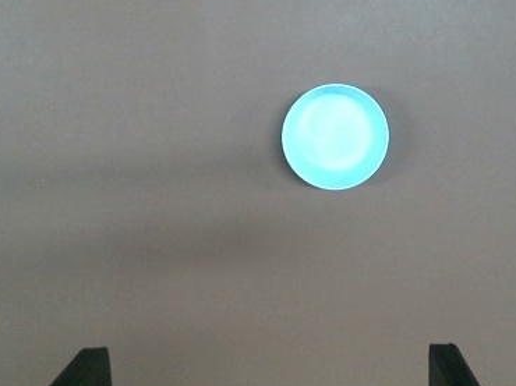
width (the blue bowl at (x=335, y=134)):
0.121 meters
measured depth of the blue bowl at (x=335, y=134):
0.633 meters
